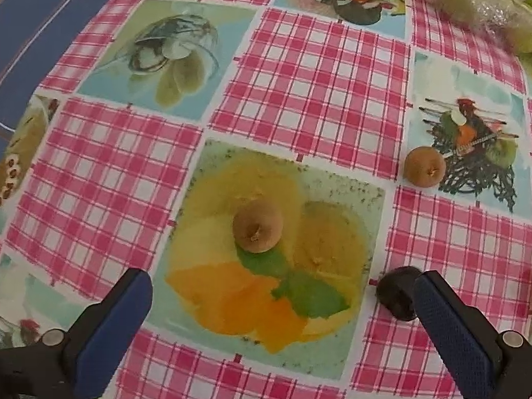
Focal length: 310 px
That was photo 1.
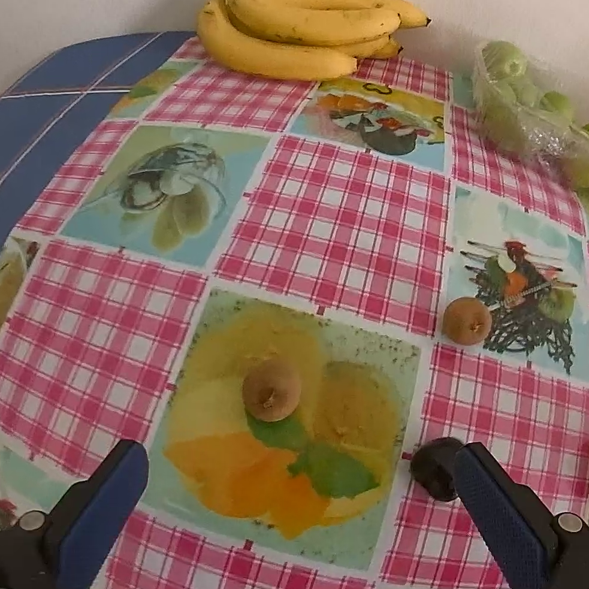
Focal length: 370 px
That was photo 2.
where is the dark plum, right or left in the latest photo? right
